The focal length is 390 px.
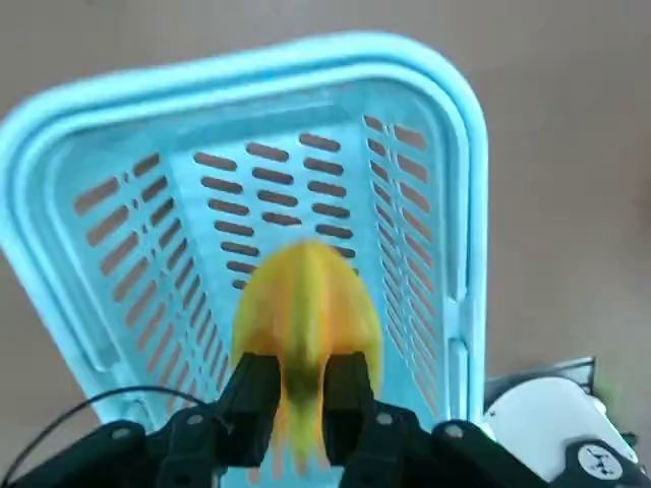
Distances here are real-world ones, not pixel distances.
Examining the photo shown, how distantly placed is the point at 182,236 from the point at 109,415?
0.161 metres

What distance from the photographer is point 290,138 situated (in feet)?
1.130

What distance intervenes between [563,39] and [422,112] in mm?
251

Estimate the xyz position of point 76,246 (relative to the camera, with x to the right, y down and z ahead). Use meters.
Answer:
(-0.135, -0.001, 0.210)

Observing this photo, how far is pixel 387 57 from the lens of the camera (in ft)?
0.537

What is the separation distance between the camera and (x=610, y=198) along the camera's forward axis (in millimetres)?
411

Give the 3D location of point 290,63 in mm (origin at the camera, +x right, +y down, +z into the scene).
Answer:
(-16, -76, 160)

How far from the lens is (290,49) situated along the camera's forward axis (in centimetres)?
16.0

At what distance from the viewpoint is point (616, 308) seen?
477 millimetres

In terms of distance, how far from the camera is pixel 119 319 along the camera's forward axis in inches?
9.36

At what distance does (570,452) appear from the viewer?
0.412m

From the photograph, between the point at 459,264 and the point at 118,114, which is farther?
the point at 459,264

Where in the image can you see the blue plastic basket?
(387, 50)

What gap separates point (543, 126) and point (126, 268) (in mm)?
378

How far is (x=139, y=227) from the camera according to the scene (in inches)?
10.85

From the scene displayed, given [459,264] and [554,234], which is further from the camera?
[554,234]

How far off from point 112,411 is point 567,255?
17.87 inches

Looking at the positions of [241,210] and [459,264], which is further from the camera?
[241,210]
